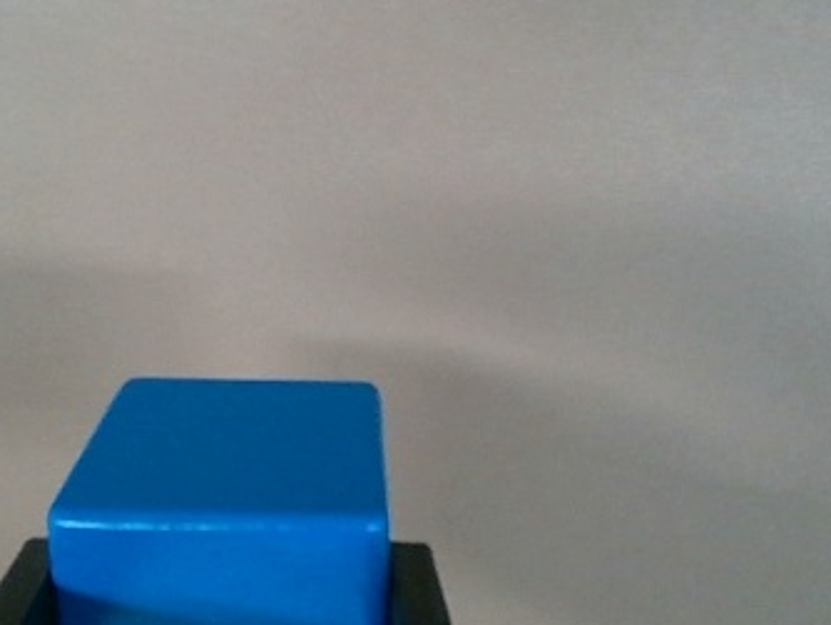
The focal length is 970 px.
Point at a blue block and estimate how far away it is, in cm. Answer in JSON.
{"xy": [222, 616], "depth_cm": 13.9}
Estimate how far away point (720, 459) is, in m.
0.283
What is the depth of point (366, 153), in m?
0.269
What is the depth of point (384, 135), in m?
0.268
